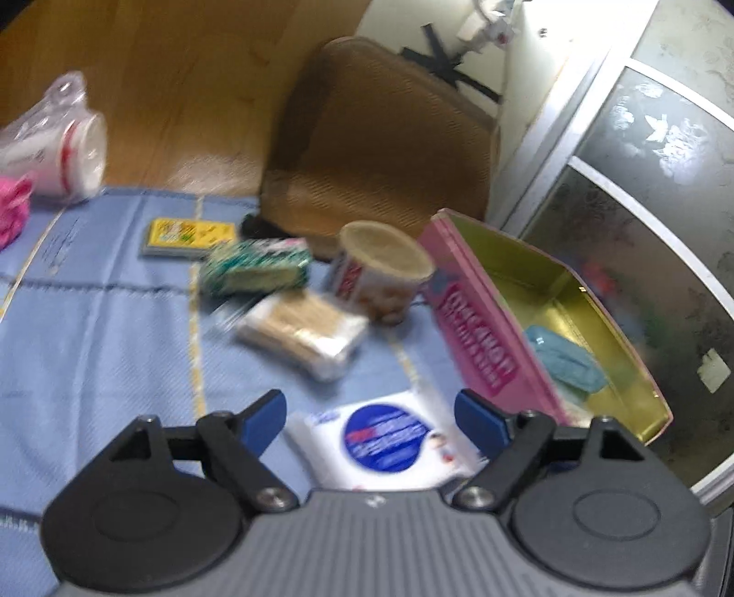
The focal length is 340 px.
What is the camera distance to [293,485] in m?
0.163

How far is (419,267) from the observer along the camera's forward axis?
0.949 feet

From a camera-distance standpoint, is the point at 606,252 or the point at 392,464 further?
the point at 606,252

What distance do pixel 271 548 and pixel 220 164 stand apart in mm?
446

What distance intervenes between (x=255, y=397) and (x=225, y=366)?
29 millimetres

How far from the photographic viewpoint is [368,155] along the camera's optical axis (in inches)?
17.22

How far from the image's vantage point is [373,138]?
1.395 feet

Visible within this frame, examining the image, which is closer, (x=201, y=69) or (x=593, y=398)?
(x=201, y=69)

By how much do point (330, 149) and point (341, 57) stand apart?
0.423ft

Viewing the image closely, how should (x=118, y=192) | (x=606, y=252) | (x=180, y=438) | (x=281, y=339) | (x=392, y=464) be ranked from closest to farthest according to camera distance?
(x=180, y=438) < (x=392, y=464) < (x=281, y=339) < (x=118, y=192) < (x=606, y=252)

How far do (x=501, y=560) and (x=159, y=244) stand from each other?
293 mm

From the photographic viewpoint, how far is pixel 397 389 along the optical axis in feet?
0.817

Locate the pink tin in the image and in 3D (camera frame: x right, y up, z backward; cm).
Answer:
[477,340], at (8.8, -2.2, -28.3)

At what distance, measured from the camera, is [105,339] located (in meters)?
0.166

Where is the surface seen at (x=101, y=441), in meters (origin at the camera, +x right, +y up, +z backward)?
(-0.141, -0.065, -0.124)

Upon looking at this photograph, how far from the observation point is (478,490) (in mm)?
60

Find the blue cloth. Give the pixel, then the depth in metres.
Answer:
[91, 330], 0.163 metres

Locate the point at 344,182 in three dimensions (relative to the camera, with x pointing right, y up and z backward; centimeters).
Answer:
(-4.2, 18.2, -44.8)

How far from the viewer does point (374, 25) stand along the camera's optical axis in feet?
1.101
